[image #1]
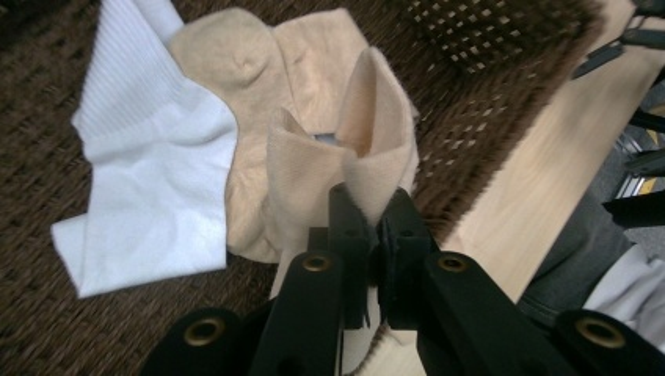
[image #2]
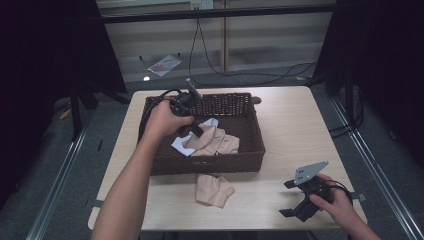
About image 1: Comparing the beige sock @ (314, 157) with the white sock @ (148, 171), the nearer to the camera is the beige sock.
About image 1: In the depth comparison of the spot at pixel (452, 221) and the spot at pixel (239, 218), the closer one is the spot at pixel (452, 221).
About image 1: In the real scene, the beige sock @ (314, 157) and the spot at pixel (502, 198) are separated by 25 cm, point to point.
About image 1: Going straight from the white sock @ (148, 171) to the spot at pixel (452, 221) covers 18 cm.
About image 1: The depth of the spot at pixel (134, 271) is 20 cm.
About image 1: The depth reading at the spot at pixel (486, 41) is 24 cm.
